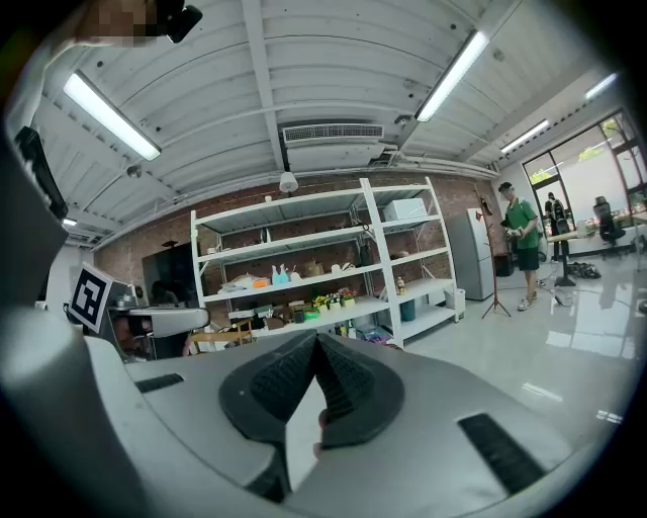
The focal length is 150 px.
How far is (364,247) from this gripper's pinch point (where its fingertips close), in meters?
1.542

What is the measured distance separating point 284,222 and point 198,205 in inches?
60.78

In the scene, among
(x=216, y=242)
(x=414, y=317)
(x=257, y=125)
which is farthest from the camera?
(x=216, y=242)

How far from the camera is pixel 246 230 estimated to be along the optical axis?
6.682ft

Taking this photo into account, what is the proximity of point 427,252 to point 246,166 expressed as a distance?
2.822 metres

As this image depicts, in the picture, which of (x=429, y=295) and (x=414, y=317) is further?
(x=429, y=295)

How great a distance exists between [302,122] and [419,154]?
2343mm

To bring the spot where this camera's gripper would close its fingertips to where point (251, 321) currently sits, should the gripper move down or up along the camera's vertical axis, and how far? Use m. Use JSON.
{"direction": "down", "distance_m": 0.581}

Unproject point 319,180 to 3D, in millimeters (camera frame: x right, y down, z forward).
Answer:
(-17, -1244, 2220)

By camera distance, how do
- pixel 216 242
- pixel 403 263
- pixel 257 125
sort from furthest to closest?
pixel 403 263
pixel 216 242
pixel 257 125

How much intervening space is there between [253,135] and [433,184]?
10.522 ft

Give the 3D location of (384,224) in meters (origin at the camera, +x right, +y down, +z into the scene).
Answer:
(0.685, -0.395, 1.558)

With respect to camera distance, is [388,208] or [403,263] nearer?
[388,208]

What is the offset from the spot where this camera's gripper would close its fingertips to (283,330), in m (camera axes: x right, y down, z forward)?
(-0.356, 0.621, 1.283)

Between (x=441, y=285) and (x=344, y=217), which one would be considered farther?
(x=344, y=217)

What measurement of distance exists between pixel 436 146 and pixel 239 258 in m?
3.910

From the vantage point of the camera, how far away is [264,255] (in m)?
2.008

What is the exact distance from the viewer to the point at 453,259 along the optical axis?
7.537ft

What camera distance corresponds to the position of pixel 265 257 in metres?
2.072

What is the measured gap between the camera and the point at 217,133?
1314 millimetres

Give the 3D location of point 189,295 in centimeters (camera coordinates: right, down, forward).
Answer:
(-162.4, 43.5, 152.9)

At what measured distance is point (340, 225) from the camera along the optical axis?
7.130 feet

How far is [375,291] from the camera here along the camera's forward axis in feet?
7.037

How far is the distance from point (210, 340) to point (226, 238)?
1411mm

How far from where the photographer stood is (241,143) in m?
1.591

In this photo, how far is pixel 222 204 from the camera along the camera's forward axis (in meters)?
2.076

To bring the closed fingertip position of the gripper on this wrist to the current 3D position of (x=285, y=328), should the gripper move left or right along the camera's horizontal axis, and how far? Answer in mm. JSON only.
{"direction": "left", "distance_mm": 337}
